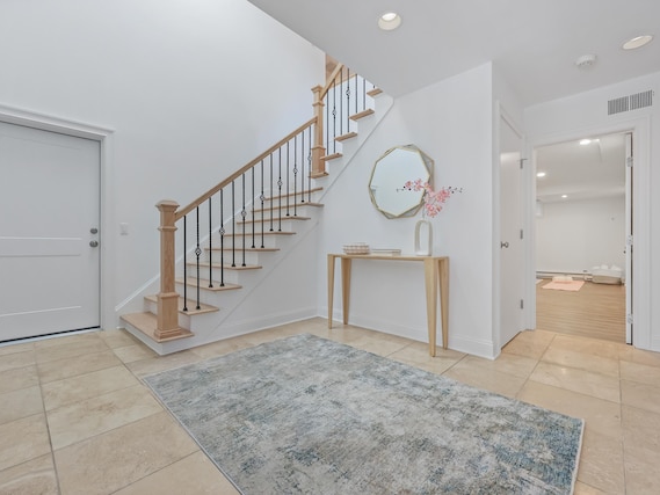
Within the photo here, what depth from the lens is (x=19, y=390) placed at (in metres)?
1.89

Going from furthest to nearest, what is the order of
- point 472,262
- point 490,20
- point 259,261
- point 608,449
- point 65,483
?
point 259,261, point 472,262, point 490,20, point 608,449, point 65,483

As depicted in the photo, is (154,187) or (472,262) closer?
(472,262)

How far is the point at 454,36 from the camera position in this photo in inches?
86.1

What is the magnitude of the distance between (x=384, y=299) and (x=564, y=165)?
4.88 m

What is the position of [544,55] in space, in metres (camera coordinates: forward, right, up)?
(2.40, 1.68, 1.51)

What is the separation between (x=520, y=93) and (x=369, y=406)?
3.21m

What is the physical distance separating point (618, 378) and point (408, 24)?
9.28 feet

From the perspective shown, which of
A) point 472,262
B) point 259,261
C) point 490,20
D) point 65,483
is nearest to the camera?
point 65,483

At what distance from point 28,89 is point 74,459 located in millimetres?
3168

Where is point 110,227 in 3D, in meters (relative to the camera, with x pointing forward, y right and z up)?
(3.16, -2.28, 0.20)

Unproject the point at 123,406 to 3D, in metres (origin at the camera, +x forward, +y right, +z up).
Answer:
(1.71, -1.16, -0.89)

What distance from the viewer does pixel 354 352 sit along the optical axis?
256 cm

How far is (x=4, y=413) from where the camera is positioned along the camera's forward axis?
5.35 ft

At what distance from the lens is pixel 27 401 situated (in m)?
1.75

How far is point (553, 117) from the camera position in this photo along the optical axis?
3.15 m

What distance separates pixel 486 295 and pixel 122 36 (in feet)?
14.6

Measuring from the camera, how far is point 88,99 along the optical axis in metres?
3.04

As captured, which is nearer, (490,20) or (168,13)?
(490,20)

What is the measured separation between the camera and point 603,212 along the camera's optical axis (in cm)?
873

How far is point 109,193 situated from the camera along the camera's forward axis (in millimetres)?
3151

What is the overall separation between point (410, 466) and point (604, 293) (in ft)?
22.1

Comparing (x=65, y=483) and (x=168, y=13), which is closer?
(x=65, y=483)
